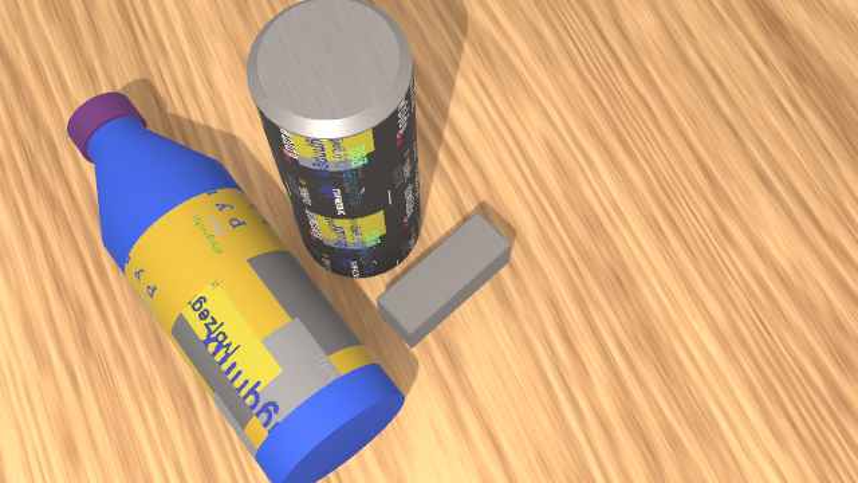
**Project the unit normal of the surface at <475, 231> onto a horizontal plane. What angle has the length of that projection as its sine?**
0°

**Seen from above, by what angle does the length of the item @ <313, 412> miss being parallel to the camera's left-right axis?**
52°

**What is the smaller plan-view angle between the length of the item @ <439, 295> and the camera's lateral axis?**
43°

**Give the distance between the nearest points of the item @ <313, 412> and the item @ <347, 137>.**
0.9 cm

